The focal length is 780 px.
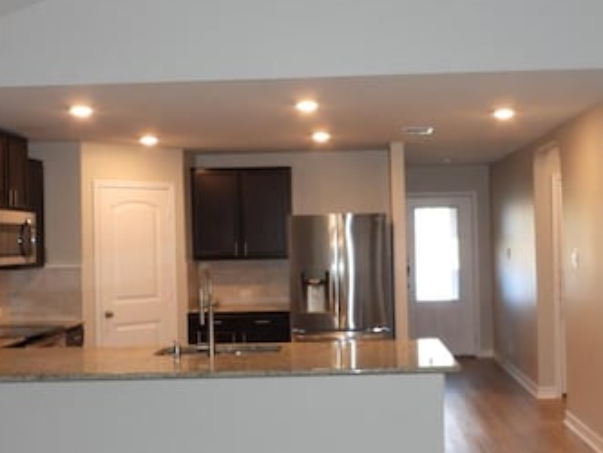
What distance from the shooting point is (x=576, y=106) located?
485 centimetres

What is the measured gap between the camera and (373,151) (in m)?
7.37

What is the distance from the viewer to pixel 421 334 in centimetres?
924

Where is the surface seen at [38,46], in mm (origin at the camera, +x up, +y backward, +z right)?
(890, -3947, -1295)

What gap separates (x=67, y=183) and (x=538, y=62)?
3.94 meters

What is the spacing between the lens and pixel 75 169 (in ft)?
20.6

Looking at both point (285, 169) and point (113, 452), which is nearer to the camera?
point (113, 452)

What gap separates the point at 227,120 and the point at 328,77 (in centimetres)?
142

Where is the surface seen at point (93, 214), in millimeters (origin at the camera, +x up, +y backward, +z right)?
(93, -6384, -1669)

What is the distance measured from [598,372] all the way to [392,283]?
6.40ft

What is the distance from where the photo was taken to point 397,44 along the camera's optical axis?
3.82m

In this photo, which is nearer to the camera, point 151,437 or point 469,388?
point 151,437

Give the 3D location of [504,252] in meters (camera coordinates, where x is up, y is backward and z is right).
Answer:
(-0.28, -8.25, 2.16)

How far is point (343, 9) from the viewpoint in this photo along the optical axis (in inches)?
151

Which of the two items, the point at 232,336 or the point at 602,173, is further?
the point at 232,336

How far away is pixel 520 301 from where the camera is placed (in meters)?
7.57

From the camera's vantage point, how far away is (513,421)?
605 centimetres

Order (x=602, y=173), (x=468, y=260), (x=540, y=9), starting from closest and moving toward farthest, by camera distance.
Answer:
(x=540, y=9) < (x=602, y=173) < (x=468, y=260)

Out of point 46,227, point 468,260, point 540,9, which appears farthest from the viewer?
point 468,260

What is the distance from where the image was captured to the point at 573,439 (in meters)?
5.49

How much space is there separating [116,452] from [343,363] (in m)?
1.24

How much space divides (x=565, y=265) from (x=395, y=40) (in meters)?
2.89

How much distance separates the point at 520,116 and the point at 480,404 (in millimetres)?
2667
